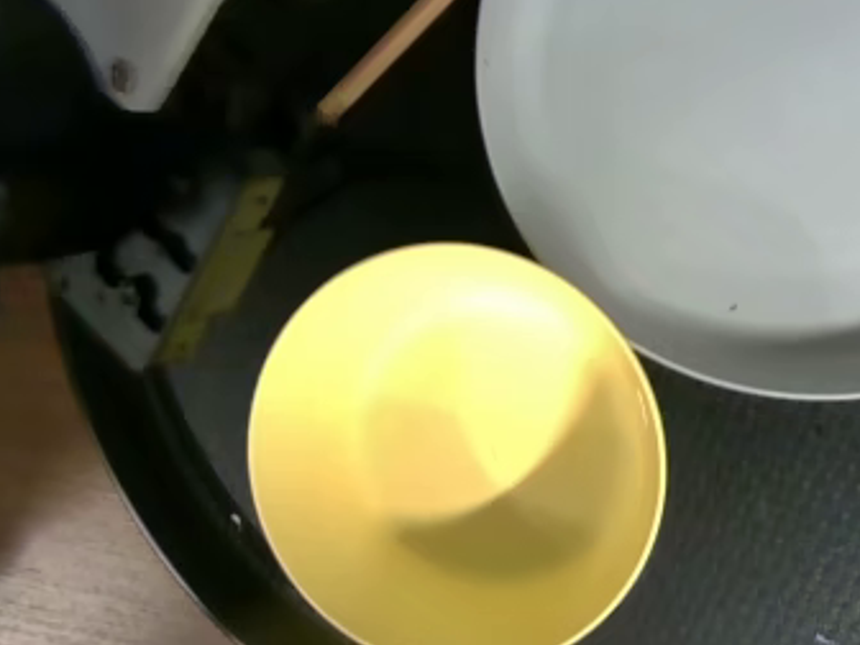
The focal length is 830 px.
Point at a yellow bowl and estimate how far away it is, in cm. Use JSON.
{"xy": [459, 456], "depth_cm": 27.5}
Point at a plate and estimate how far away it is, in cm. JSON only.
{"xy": [856, 149], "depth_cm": 22.9}
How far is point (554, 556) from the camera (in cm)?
26.1
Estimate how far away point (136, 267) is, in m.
0.19
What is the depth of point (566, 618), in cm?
24.8
